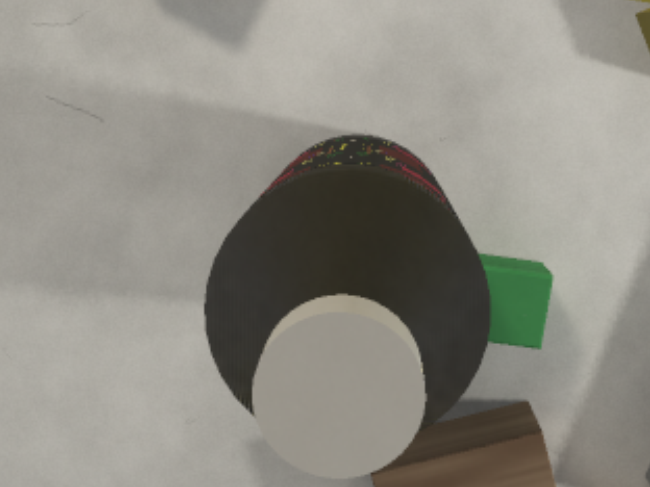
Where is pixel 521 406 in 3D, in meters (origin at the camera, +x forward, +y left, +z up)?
(0.357, -0.073, -0.061)

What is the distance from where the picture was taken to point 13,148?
14.01 inches

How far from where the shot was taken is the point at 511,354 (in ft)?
1.18

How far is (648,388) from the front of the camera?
36.0 cm

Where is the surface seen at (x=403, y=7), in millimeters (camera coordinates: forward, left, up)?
(340, -28, 83)

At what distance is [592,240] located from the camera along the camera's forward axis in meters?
0.35

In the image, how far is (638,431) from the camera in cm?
36.3

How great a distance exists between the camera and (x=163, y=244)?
0.36m

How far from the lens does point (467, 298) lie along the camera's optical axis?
0.21 metres

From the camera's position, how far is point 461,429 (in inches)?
13.88

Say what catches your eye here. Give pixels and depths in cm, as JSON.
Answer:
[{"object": "bottle", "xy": [348, 348], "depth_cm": 16.7}, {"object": "block", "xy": [517, 300], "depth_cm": 32.9}]
